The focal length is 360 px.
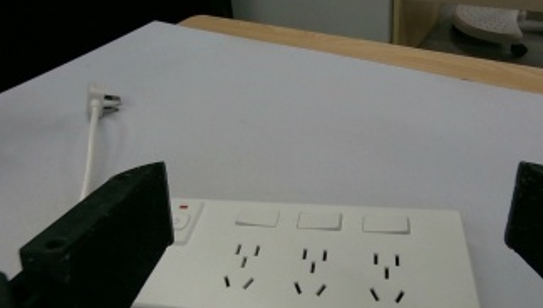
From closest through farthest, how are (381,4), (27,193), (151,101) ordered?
1. (27,193)
2. (151,101)
3. (381,4)

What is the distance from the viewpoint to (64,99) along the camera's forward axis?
1.650 ft

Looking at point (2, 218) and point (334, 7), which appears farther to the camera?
point (334, 7)

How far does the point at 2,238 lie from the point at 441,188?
0.362 metres

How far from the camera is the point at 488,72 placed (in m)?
0.417

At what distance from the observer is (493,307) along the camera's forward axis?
20.3 centimetres

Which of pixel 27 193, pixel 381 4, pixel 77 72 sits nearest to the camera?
pixel 27 193

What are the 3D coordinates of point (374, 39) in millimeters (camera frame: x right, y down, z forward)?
(440, -489, 1511)

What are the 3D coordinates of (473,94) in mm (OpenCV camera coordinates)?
(212, -62, 362)

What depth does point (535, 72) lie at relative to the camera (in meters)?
0.403

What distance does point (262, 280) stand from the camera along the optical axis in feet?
0.718

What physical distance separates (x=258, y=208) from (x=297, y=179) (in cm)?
6.1

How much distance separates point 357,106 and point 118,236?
1.101ft

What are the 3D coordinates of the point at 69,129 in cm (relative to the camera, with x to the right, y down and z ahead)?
(-23.2, -2.8, 44.1)

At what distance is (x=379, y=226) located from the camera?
230 millimetres

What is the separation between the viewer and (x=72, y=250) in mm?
64

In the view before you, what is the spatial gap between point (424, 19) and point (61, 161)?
1.703 m

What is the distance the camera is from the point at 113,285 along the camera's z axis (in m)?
0.073

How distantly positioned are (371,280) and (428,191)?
4.21 inches

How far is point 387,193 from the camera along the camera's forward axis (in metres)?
0.283

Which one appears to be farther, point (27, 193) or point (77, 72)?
point (77, 72)

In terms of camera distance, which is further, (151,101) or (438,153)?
(151,101)

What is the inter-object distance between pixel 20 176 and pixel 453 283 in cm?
40.2
